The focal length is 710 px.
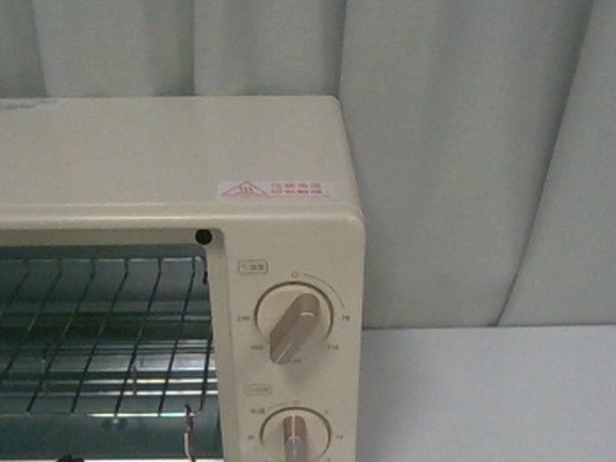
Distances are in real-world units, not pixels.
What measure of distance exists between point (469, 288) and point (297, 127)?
0.774 feet

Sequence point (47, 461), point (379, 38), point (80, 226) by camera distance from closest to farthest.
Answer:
point (80, 226) → point (47, 461) → point (379, 38)

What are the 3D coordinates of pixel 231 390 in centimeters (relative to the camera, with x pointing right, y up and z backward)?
(-3.9, -8.1, -35.2)

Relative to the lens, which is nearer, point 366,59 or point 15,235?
point 15,235

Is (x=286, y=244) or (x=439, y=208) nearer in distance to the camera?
(x=286, y=244)

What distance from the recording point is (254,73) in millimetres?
490

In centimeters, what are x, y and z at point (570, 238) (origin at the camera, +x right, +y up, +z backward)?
(20.0, -0.7, -54.6)

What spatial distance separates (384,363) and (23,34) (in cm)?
35.4

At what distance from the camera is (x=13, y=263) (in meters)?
0.520

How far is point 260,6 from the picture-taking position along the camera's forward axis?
1.545 feet

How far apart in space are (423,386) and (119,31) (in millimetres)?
330

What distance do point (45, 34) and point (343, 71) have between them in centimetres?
19.6

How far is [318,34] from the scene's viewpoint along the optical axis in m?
0.485

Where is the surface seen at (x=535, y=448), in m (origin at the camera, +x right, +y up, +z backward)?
(0.155, -0.148, -0.473)

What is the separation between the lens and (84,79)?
1.577 feet

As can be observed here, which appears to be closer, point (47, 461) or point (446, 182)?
point (47, 461)

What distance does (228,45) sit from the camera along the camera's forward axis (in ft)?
1.560

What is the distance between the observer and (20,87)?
0.498 metres

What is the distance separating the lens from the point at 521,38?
0.491 meters

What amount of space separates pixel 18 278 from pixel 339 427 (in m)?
0.289

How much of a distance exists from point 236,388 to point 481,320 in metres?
0.312

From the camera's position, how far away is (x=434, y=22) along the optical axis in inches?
18.53

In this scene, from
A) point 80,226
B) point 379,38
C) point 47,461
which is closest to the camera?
point 80,226
